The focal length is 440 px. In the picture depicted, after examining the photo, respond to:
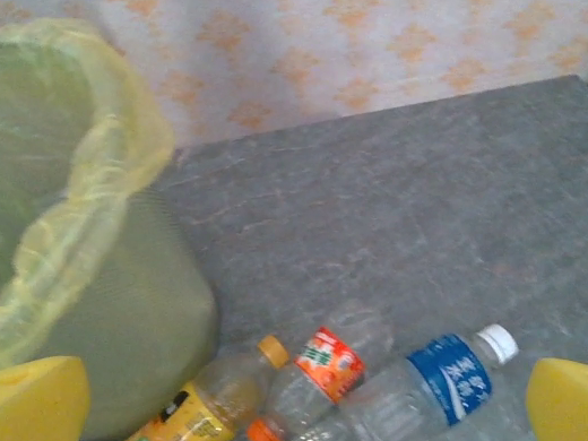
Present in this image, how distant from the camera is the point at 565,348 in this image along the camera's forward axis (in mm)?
407

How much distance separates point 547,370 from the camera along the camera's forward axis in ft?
0.283

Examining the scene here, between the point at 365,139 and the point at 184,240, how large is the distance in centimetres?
29.0

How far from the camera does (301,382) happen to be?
0.376m

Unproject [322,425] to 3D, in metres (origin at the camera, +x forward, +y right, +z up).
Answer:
(0.365, 0.024, -0.169)

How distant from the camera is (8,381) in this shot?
0.080m

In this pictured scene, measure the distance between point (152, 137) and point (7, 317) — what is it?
116 mm

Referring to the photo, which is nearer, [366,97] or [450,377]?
[450,377]

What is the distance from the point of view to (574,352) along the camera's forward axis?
1.324 feet

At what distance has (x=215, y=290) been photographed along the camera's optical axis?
498 mm

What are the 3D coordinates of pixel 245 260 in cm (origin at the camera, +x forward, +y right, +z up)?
(51.2, -5.5, -4.6)

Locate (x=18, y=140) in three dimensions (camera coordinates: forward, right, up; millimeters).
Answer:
(385, -238, 69)

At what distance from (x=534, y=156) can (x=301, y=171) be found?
0.286 m

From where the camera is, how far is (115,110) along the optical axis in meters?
0.246

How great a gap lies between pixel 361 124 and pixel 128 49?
0.989ft

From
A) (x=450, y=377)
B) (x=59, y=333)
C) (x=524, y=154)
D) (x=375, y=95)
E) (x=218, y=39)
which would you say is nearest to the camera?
(x=59, y=333)

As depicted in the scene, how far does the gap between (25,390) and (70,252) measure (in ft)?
0.461

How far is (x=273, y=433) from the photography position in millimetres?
376

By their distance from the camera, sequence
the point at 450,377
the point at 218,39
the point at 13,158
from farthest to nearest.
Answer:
the point at 218,39
the point at 13,158
the point at 450,377

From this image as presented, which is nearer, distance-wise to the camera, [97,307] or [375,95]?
[97,307]

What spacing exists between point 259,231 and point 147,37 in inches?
9.80

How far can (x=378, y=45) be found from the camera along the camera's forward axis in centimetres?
52.1

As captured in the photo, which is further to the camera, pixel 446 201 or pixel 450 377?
pixel 446 201
